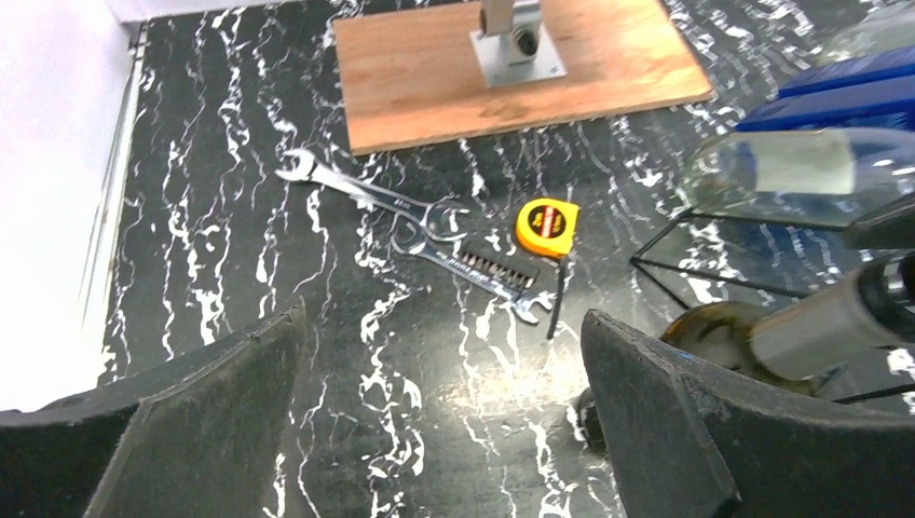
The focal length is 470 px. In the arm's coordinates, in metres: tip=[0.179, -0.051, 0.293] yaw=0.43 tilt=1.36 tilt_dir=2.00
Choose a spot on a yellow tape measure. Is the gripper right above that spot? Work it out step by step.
Yellow tape measure: at (547, 216)
Spot straight below the gripper: (440, 435)
Offset right in the image ≈ 0.107 m
Offset up in the image ≈ 0.206 m
Image right, in the arm's axes = (cos(yaw), sin(yaw)) = (cos(0.43), sin(0.43)) = (0.909, 0.417)
Image up, in the arm's axes = (-sin(yaw), cos(yaw)) = (-0.417, 0.909)
Move = offset right × image right + offset up × image up = 0.107 × (0.909, 0.417) + 0.206 × (-0.417, 0.909) = (0.011, 0.232) m
Goal = tip + move = (0.179, -0.051) + (0.011, 0.232) = (0.190, 0.181) m
Length of the move = √(0.011² + 0.232²) = 0.232 m
Lined up (within 0.02 m)? 0.232 ≥ 0.02, so no
